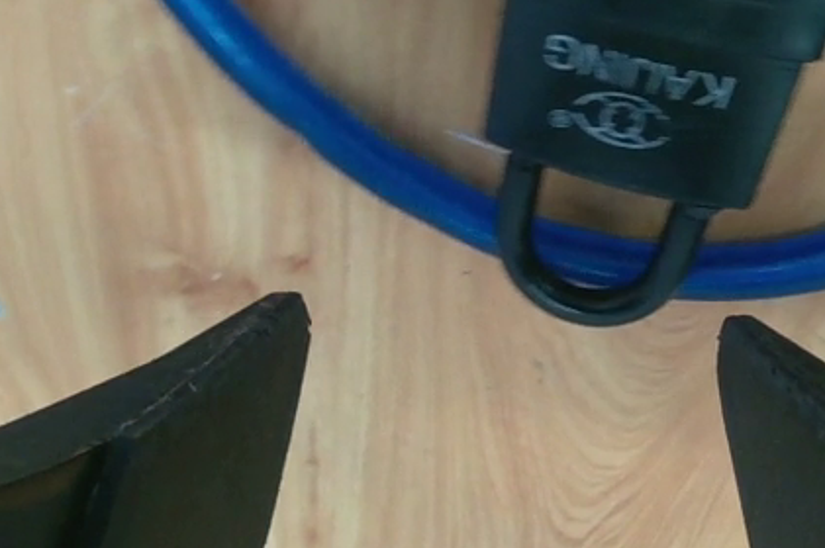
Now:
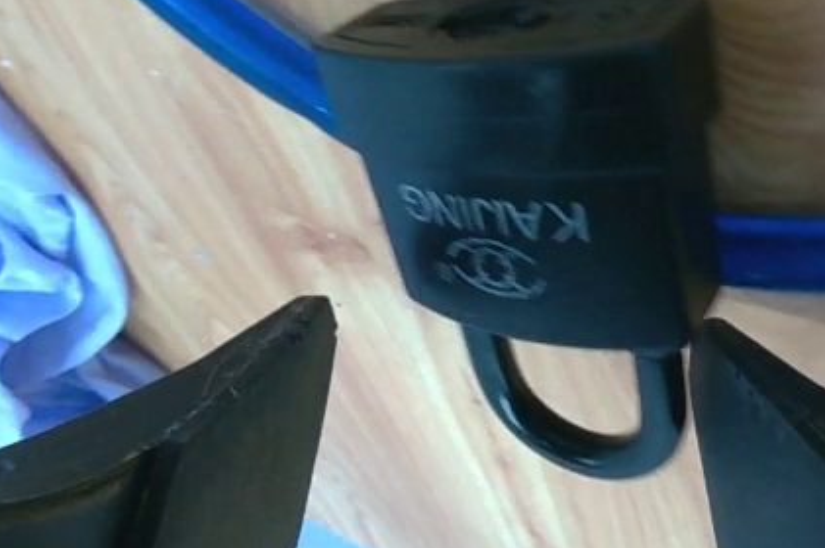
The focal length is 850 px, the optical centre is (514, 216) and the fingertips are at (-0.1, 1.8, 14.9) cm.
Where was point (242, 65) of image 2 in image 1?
[241, 75]
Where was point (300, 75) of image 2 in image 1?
[303, 97]
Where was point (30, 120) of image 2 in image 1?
out of view
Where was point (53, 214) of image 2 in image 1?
out of view
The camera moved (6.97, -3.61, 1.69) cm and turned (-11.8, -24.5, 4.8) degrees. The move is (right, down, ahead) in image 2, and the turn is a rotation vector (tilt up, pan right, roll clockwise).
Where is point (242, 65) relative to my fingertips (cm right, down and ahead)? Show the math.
In image 1: (241, 75)
Lens distortion: small
Corrected for the turn = (241, 75) rotated by (11.8, 24.5, -4.8) degrees = (592, -96)
Shift in x = 592 - 242 = 350 px
Pixels from centre = 592 - 514 = 78 px
Depth = (focal length * move right - pixels from centre * move ahead) / shift = (850 * 6.97 - 78 * 1.69) / 350 = (5924.5 - 131.82) / 350 = 5792.68 / 350 = 16.6 cm
Right of the camera = (x - centre x) * depth / focal length = (242 - 514) * 16.6 / 850 = -5.3 cm
Down from the camera = (y - centre y) * depth / focal length = (65 - 216) * 16.6 / 850 = -2.9 cm
From the fingertips = (right, down, depth) - fingertips = (-5.3, -2.9, 16.6) - (-0.1, 1.8, 14.9) = (-5.2, -4.7, 1.7) cm
Between the fingers? no
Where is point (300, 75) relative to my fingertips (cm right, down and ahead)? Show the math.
In image 1: (303, 97)
Lens distortion: small
Corrected for the turn = (303, 97) rotated by (11.8, 24.5, -4.8) degrees = (655, -85)
Shift in x = 655 - 300 = 355 px
Pixels from centre = 655 - 514 = 141 px
Depth = (focal length * move right - pixels from centre * move ahead) / shift = (850 * 6.97 - 141 * 1.69) / 355 = (5924.5 - 238.29) / 355 = 5686.21 / 355 = 16.0 cm
Right of the camera = (x - centre x) * depth / focal length = (300 - 514) * 16.0 / 850 = -4.0 cm
Down from the camera = (y - centre y) * depth / focal length = (75 - 216) * 16.0 / 850 = -2.7 cm
From the fingertips = (right, down, depth) - fingertips = (-4.0, -2.7, 16.0) - (-0.1, 1.8, 14.9) = (-3.9, -4.5, 1.1) cm
Between the fingers? no
